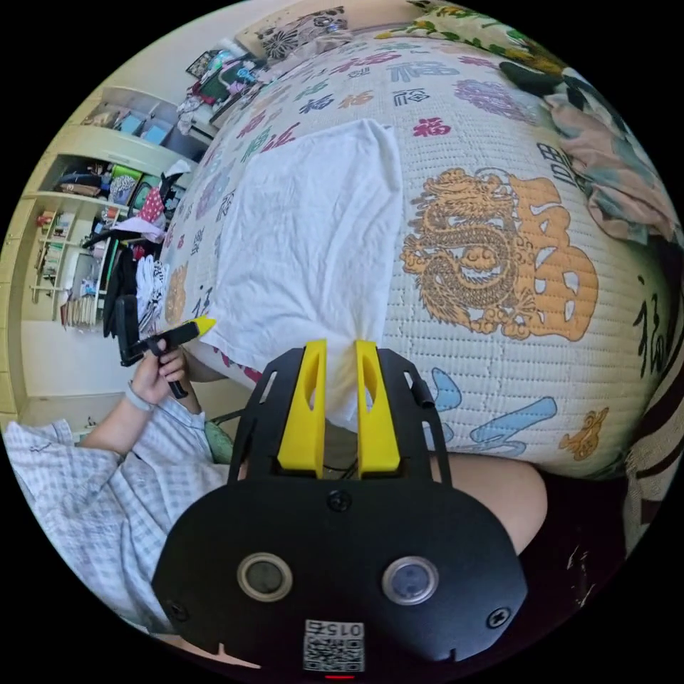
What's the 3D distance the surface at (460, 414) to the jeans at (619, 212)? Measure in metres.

I can't find the jeans in this picture.

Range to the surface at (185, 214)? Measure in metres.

Looks like 0.428 metres.

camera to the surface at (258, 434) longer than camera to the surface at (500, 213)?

No.

